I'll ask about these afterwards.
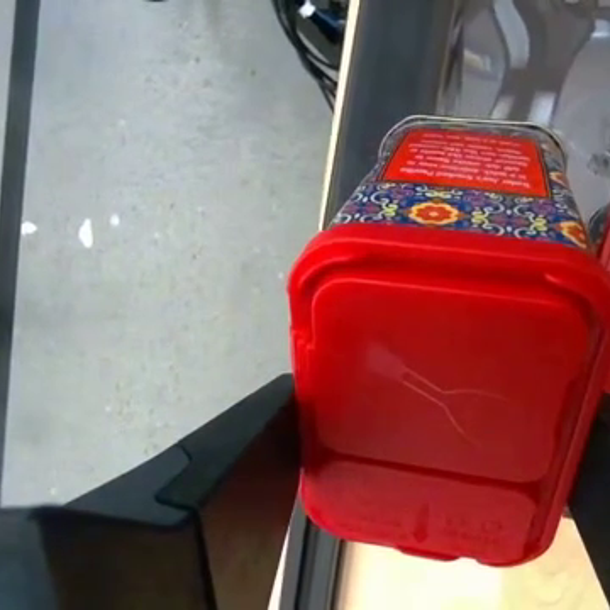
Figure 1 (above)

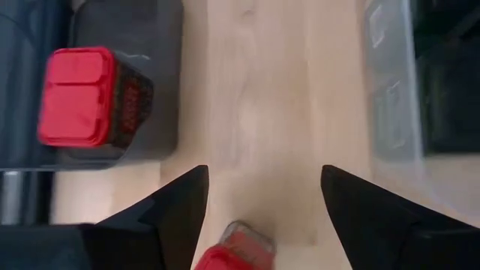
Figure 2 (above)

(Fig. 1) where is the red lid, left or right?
Right
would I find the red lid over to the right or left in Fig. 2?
Left
